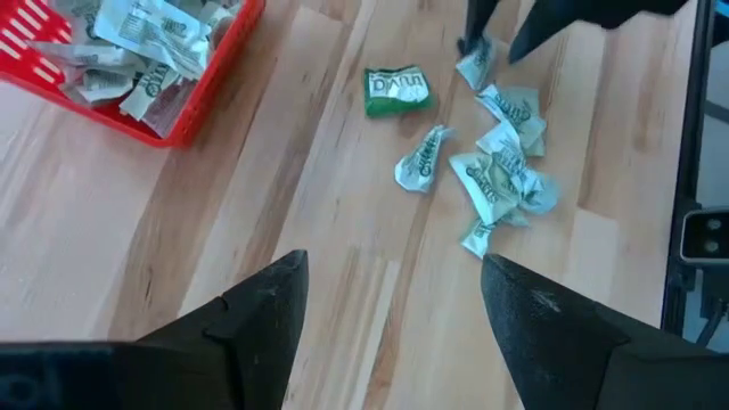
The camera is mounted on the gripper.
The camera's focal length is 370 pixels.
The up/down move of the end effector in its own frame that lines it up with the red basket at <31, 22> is 3.3 inches up.
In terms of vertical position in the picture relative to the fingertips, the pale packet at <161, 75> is further up.
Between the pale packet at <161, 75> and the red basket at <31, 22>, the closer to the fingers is the pale packet.
